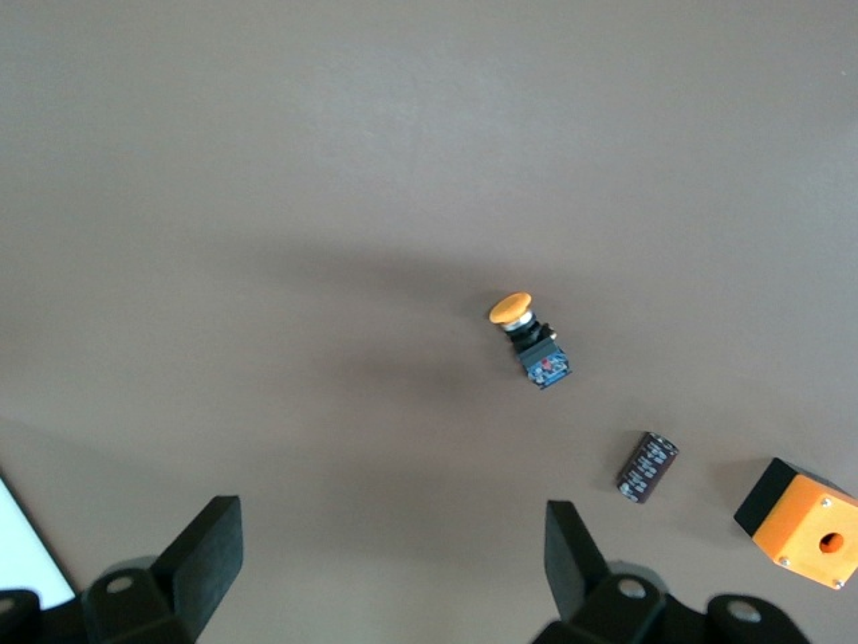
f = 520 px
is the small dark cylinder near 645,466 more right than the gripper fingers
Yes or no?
Yes.
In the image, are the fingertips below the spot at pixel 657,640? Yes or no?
No.
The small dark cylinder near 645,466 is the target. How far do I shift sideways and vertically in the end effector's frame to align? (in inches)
It's 8.2 inches right and 4.2 inches down.
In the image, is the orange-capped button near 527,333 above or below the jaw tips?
In the image, the orange-capped button near 527,333 is above the jaw tips.
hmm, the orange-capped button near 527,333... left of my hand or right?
Right.
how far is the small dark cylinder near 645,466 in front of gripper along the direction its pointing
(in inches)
11.7 inches ahead.
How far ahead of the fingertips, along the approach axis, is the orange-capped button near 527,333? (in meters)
It's 0.276 meters.
